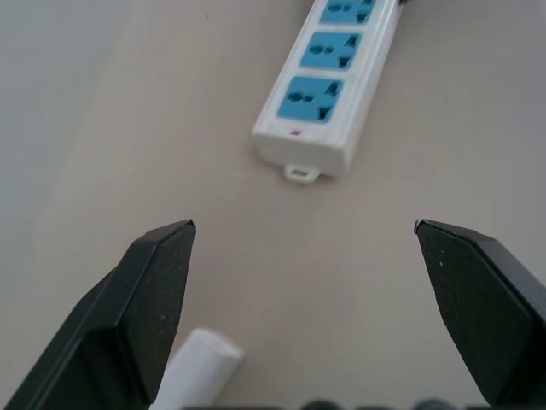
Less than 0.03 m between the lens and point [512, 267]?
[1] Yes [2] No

[2]

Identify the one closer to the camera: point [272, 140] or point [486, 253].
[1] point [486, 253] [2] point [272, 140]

[1]

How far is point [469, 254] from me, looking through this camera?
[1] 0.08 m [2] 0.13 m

[1]

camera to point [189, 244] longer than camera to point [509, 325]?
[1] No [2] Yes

[2]

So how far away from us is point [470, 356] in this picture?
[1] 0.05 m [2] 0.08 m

[2]

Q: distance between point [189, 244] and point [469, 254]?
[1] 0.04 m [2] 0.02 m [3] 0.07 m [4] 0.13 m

[3]

